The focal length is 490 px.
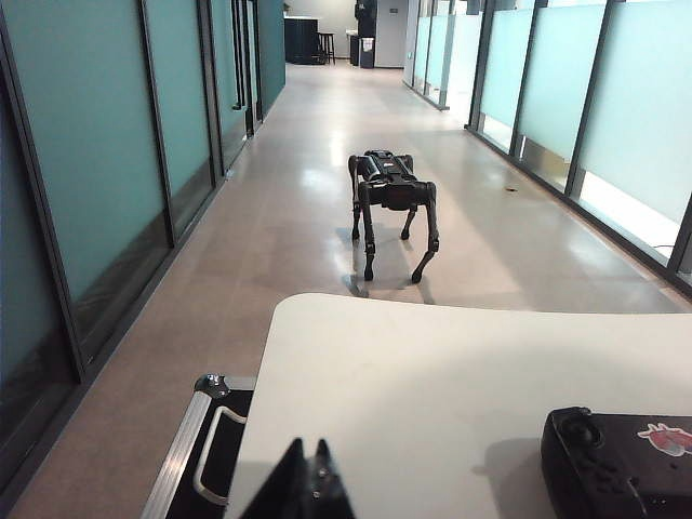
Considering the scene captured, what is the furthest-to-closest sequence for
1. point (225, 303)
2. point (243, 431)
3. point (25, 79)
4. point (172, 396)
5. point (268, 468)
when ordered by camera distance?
point (225, 303)
point (172, 396)
point (25, 79)
point (243, 431)
point (268, 468)

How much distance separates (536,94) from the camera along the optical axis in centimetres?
373.4

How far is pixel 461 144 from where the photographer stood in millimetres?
4797

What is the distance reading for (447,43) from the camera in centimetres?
581.4

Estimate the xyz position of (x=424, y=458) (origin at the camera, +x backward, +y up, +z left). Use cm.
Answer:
(-39.1, -15.8, -5.5)

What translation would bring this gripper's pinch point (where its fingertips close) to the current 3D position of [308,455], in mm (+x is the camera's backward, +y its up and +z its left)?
(-294, -116, 27)

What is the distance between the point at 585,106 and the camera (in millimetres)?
3038

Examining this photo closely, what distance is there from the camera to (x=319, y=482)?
3.24 inches

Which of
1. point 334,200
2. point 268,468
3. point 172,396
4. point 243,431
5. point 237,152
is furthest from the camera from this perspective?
point 237,152

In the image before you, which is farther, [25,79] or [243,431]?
[25,79]

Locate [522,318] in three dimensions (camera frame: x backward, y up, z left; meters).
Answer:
(-0.589, -0.069, -0.201)

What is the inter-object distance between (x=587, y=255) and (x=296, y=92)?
16.778ft

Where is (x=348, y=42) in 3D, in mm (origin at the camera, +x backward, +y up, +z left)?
(-7082, 3138, 94)

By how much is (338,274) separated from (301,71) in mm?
6041

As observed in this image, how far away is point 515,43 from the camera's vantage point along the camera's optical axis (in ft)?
13.677

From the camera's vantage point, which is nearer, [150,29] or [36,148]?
[36,148]

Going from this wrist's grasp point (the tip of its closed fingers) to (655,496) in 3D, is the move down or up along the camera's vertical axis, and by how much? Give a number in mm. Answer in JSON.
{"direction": "down", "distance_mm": 119}

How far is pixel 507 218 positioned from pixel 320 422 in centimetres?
275.5

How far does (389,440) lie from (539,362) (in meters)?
0.199

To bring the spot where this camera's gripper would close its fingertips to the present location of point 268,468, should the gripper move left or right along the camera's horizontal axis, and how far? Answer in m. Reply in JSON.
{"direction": "left", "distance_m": 0.057}

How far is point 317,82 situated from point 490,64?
10.062 ft

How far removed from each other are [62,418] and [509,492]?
1345mm

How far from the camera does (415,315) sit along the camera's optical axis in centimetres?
58.2

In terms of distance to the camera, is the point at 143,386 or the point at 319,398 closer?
the point at 319,398

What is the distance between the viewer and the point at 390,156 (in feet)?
7.875

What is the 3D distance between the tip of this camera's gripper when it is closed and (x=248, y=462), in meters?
0.317

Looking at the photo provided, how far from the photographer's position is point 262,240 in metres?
2.542
